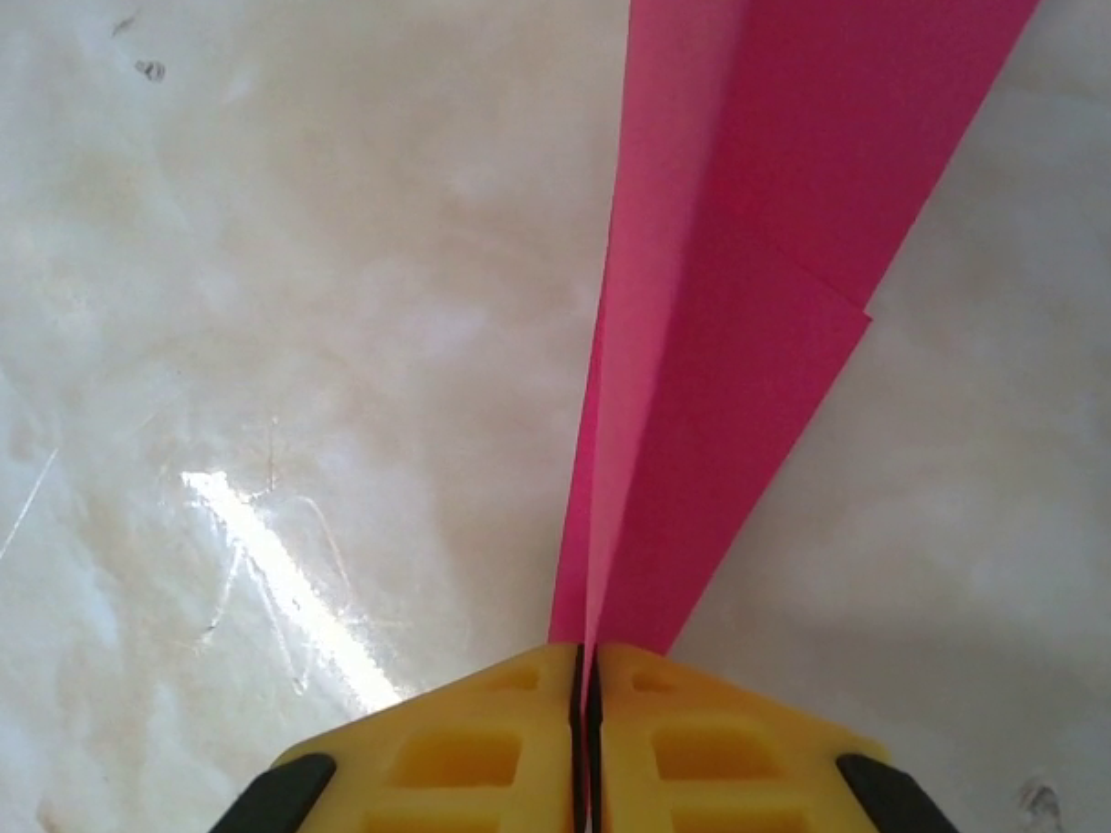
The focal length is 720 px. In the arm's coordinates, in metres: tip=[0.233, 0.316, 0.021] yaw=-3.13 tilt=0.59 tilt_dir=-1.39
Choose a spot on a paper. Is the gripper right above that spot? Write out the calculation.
Paper: pixel (770, 273)
Where the gripper would land: (598, 659)
Offset right in the image: about 0.027 m
Offset up in the image: about 0.058 m
Image right, in the arm's axes = (cos(yaw), sin(yaw)) = (cos(-3.13), sin(-3.13)) = (-1.000, -0.012)
Image up, in the arm's axes = (-sin(yaw), cos(yaw)) = (0.012, -1.000)
Move = offset right * image right + offset up * image up = 0.027 * (-1.000, -0.012) + 0.058 * (0.012, -1.000) = (-0.026, -0.058) m
Target = tip + move = (0.233, 0.316) + (-0.026, -0.058) = (0.207, 0.258) m
Distance to move = sqrt((-0.026)^2 + (-0.058)^2) = 0.064 m
Lined up (within 0.02 m)? 0.064 >= 0.02, so no
